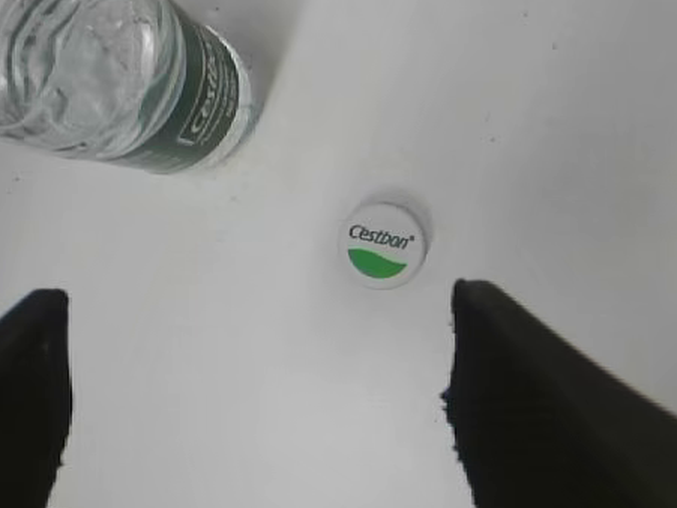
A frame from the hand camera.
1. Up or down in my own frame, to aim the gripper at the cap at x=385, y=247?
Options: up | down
down
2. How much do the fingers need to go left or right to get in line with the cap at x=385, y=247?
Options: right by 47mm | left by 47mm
right by 47mm
